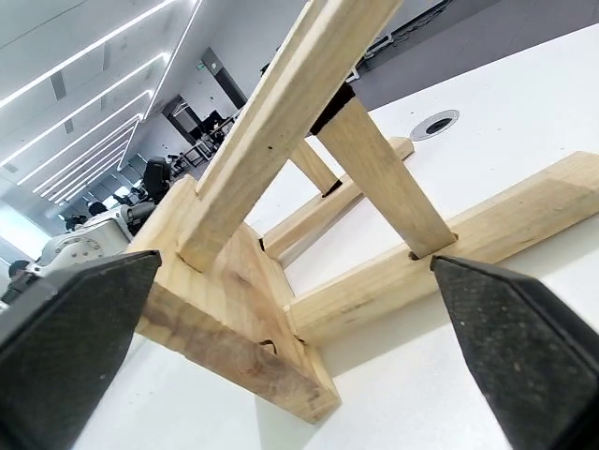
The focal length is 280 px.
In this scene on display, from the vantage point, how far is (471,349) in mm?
78

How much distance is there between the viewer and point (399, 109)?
44.8 cm

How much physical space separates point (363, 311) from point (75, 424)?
5.54 inches

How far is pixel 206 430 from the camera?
0.21 meters

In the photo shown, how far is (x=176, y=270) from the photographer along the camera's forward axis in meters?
0.13

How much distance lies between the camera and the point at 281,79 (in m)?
0.12

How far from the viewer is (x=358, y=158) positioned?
5.59 inches

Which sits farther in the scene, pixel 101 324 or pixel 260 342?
pixel 260 342

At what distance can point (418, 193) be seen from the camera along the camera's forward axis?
0.487 ft

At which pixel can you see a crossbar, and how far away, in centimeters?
[385, 178], 14.5 centimeters

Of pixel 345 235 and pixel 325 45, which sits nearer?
pixel 325 45

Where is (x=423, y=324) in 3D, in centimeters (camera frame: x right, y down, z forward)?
(7.4, 5.0, 16.8)

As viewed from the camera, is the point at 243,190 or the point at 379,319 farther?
the point at 379,319

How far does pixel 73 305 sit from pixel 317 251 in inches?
9.34

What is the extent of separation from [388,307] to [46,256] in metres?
0.40

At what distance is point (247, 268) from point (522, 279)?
0.17 meters

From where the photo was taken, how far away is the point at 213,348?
12.2cm

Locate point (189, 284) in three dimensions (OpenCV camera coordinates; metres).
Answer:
(-0.049, 0.020, 0.126)
